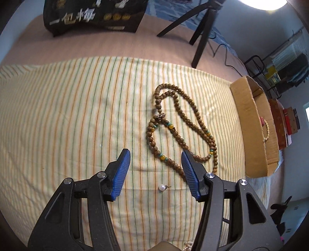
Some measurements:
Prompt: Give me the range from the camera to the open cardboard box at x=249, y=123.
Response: Somewhere near 21.4 cm.

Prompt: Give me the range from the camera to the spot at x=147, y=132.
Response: Somewhere near 14.9 cm.

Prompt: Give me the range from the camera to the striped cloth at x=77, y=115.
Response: Somewhere near 12.9 cm.

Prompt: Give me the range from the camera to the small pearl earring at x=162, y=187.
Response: Somewhere near 13.4 cm.

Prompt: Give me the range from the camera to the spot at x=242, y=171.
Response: Somewhere near 20.3 cm.

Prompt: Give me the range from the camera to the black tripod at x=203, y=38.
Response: Somewhere near 20.3 cm.

